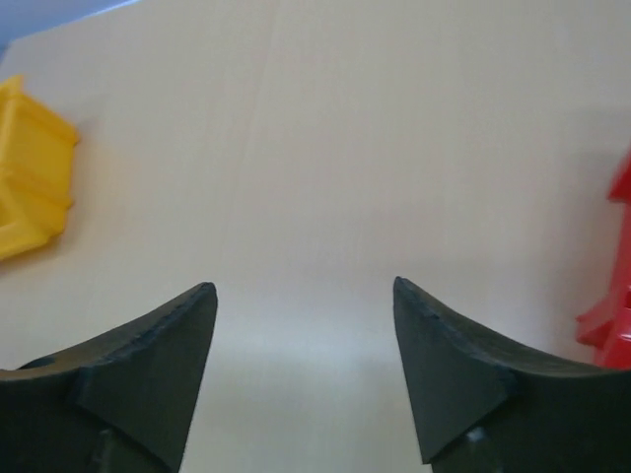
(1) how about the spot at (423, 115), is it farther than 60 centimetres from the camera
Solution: No.
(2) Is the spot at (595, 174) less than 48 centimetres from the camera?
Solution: Yes.
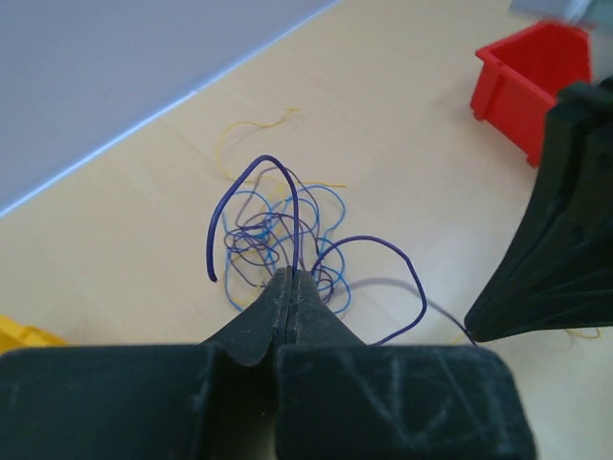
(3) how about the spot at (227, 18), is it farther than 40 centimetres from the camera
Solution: Yes.
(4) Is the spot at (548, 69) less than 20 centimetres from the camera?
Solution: No.
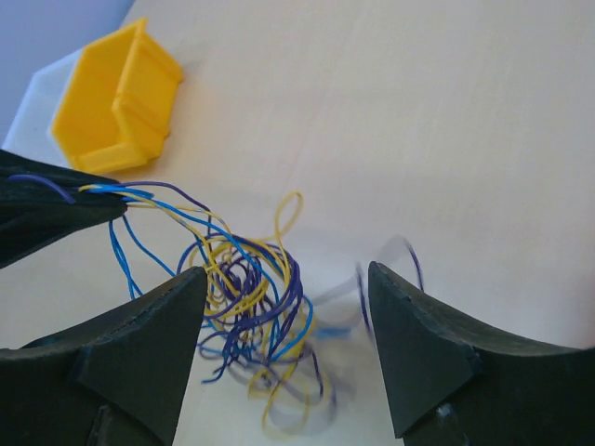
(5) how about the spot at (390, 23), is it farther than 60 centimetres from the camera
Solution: No.
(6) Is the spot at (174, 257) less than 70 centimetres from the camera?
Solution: Yes.
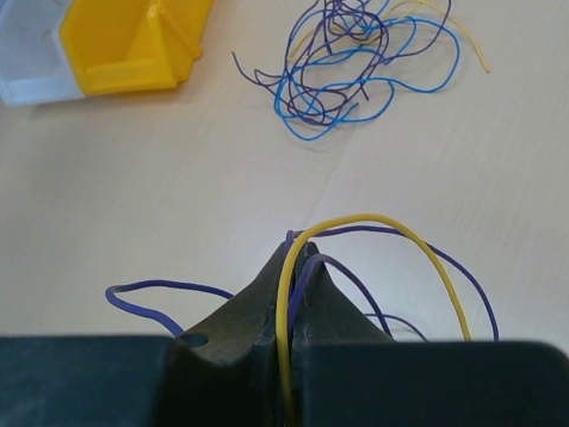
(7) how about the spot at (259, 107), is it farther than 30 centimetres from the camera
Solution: Yes.
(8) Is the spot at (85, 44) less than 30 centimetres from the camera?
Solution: No.
